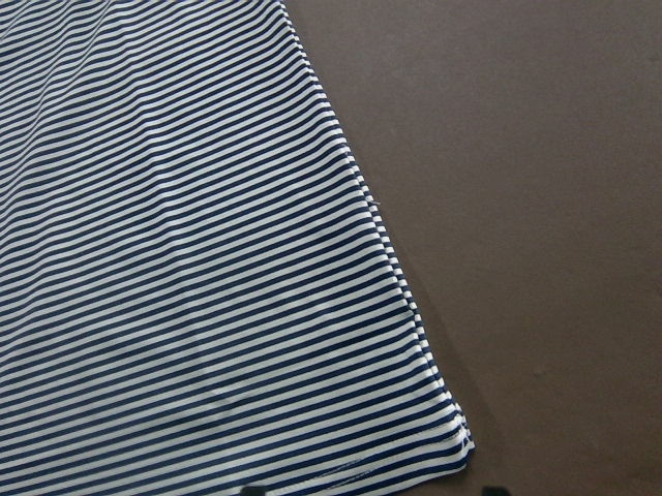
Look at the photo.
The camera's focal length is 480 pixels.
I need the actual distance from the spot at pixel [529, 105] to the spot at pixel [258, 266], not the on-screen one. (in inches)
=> 7 in
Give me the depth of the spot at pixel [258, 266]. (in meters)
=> 0.27 m from the camera.
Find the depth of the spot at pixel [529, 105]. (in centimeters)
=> That's 25 cm.
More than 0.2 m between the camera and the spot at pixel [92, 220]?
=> yes
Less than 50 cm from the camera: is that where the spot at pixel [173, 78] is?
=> yes
